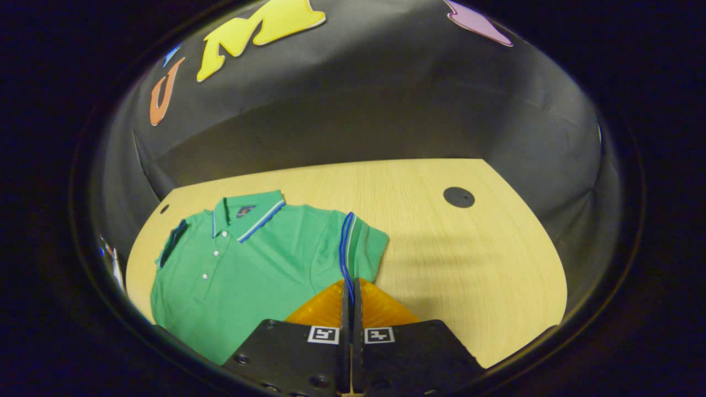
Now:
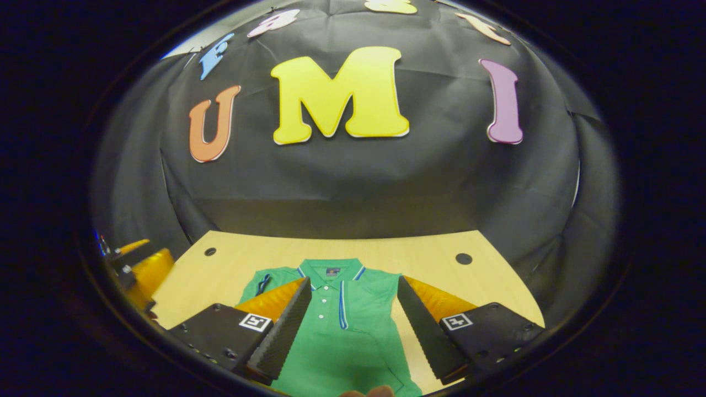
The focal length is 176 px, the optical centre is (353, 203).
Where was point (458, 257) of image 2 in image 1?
[448, 192]
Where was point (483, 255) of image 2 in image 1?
[493, 196]
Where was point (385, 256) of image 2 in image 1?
[322, 187]
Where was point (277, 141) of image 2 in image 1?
[198, 79]
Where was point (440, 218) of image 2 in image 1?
[413, 128]
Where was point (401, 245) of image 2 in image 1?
[354, 172]
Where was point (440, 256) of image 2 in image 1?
[419, 189]
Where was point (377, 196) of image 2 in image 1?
[296, 97]
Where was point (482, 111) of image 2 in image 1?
out of view
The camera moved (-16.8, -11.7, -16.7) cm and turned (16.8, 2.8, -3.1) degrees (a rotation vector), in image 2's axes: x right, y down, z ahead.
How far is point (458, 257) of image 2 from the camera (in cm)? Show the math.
In image 1: (448, 192)
Lens distortion: too large to triangulate
Depth by eye ≈ 44.3 cm
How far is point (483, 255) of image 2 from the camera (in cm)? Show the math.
In image 1: (493, 196)
Lens distortion: too large to triangulate
Depth by eye ≈ 42.5 cm
